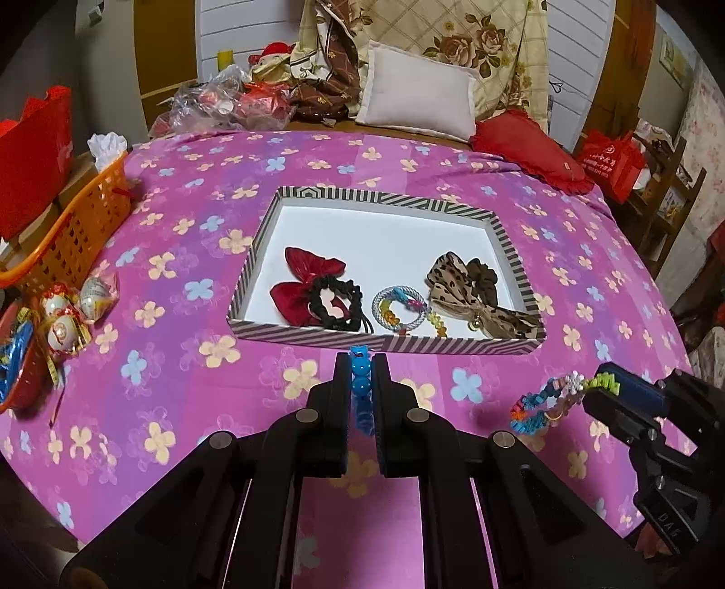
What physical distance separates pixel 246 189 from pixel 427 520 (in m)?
0.497

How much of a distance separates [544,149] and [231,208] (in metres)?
0.864

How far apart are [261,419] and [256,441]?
6.69 inches

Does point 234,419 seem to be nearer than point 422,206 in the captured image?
Yes

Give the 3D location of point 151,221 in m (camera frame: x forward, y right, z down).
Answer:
(0.368, -0.354, -0.128)

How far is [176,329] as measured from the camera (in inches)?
10.27

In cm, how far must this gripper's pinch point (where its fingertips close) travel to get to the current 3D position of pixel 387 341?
12.2

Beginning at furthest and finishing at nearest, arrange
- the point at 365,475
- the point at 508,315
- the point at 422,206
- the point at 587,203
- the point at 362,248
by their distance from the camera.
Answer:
the point at 587,203, the point at 422,206, the point at 362,248, the point at 508,315, the point at 365,475

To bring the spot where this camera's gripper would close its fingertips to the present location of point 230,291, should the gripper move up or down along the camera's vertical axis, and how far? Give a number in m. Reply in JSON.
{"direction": "up", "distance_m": 0.041}

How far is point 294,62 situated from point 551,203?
35.25 inches

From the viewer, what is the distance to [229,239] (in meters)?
0.345

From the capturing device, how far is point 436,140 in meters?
0.761

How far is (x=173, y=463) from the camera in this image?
0.580 ft

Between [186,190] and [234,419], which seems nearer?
[234,419]

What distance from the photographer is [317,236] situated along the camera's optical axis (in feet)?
1.182

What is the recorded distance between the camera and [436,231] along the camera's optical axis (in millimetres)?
390

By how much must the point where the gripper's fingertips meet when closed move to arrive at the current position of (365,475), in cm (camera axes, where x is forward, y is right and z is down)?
(6.7, 0.6, 11.3)

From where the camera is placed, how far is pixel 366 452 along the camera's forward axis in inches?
8.30

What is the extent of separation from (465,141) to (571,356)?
2.540 ft

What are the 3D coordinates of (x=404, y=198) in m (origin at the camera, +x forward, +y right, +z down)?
(0.381, 0.066, -0.141)

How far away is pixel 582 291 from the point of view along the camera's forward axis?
0.359m

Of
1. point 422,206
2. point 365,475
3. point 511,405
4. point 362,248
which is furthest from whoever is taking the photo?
point 422,206

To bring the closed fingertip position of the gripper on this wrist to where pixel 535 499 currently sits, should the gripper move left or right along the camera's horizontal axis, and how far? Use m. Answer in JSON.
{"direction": "right", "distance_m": 0.045}

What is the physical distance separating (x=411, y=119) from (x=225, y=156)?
0.578 meters

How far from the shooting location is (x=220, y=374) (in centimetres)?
23.8

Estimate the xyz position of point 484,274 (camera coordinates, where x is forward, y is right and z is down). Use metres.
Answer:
(0.317, 0.153, -0.027)

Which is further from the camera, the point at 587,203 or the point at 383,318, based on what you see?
the point at 587,203
